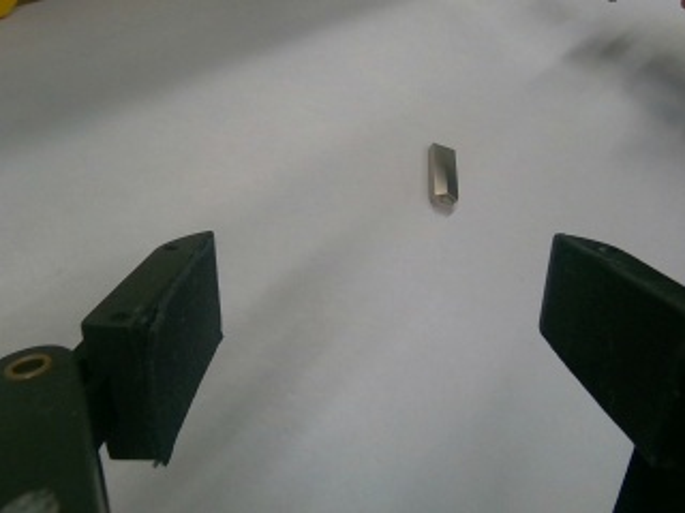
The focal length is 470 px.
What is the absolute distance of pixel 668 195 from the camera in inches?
10.97

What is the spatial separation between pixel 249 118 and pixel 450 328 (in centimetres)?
12.4

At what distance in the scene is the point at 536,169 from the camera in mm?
251

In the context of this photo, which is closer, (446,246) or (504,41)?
(446,246)

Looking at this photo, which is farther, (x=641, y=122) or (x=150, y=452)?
(x=641, y=122)

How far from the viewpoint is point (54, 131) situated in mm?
169

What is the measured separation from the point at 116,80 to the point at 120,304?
0.158m

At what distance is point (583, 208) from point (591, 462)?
5.18 inches

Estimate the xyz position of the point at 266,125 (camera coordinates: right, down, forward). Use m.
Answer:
(-0.034, -0.059, 0.206)

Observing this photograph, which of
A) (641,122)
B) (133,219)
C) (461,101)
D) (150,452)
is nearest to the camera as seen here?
(150,452)

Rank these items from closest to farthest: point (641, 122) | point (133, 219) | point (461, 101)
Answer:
point (133, 219), point (461, 101), point (641, 122)

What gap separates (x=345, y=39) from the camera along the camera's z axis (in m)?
0.260

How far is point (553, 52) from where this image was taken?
0.327 meters

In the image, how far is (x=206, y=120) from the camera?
19.6 centimetres

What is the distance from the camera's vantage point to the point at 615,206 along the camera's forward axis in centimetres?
25.6

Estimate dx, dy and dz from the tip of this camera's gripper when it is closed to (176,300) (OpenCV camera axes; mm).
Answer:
(-35, 5, -35)

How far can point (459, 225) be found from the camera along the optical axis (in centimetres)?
21.2

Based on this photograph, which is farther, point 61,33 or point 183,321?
point 61,33

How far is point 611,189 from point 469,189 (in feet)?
0.318

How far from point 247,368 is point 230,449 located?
0.025 m

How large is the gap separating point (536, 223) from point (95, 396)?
0.697 feet

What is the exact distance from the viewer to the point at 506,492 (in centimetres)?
15.5

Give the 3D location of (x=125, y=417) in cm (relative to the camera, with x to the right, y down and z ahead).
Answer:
(-3.3, 2.5, 6.9)

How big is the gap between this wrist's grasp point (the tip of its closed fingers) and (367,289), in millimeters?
68

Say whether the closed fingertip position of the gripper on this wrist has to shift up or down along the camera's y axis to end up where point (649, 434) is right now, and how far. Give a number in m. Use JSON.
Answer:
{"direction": "down", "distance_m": 0.027}

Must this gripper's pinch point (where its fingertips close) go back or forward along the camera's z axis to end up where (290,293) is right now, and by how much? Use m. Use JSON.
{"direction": "forward", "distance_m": 0.056}

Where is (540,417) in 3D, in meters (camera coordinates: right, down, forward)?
(0.074, 0.060, 0.174)
